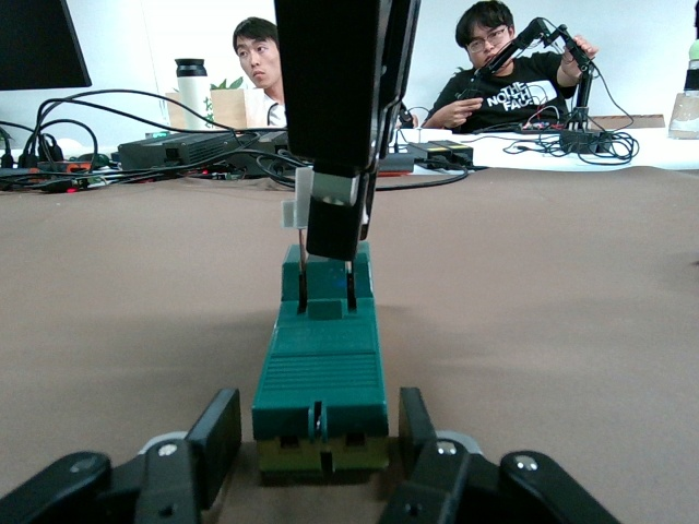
Input: What's the range from the camera to the point at (x=224, y=254)? Tell me briefly.
Output: Its depth is about 34.3 centimetres.
Input: What distance is the point at (x=59, y=170) from the camera at? Tell me briefly.
Output: About 69.4 centimetres.
Input: Determine whether the load switch at (x=321, y=377) is positioned farther from the camera than the point at (x=81, y=286). (yes/no)
Output: no
Input: camera to the point at (x=622, y=384) distance pls
Tell me briefly.
Output: 17.8 centimetres or so.
Input: What is the true 3D distance from the point at (x=255, y=306) to the load switch at (x=321, y=377)? Tell me briefly.
Output: Close to 12.4 centimetres.
Input: Give me the depth of the point at (x=255, y=306). Tell me briefly.
Output: Its depth is about 25.9 centimetres.
